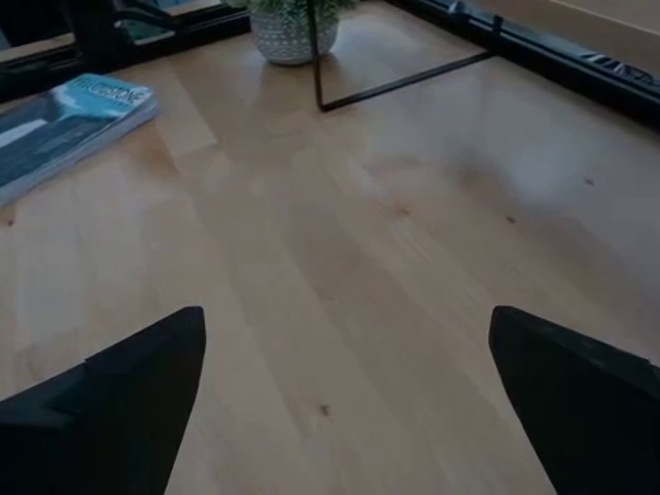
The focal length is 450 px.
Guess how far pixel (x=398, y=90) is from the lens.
0.43 m
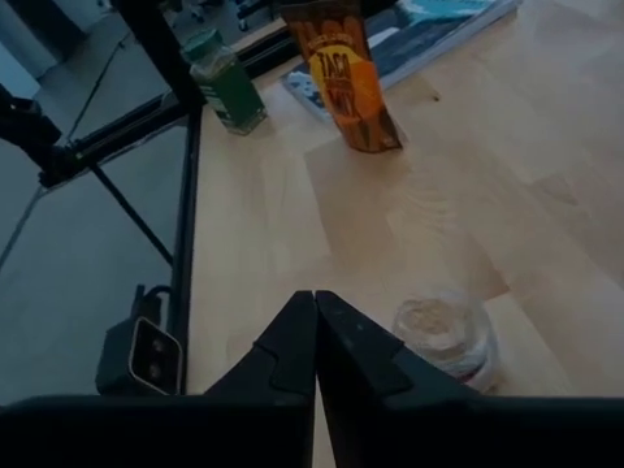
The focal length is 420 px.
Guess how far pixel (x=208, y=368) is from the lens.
0.28 m
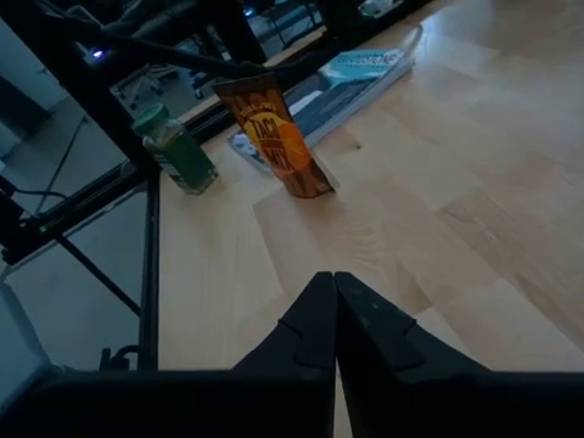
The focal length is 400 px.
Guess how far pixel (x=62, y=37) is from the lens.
0.49 m
